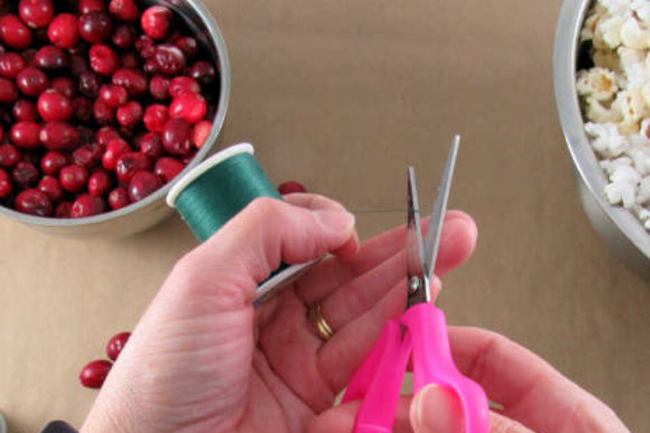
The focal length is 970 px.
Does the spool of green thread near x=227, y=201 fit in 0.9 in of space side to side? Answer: Nope.
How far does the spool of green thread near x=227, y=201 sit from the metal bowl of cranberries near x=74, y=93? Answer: About 4.5 in.
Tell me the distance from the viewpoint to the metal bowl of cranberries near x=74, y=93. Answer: About 16.5 in.
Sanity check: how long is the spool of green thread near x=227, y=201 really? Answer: About 2.1 in.
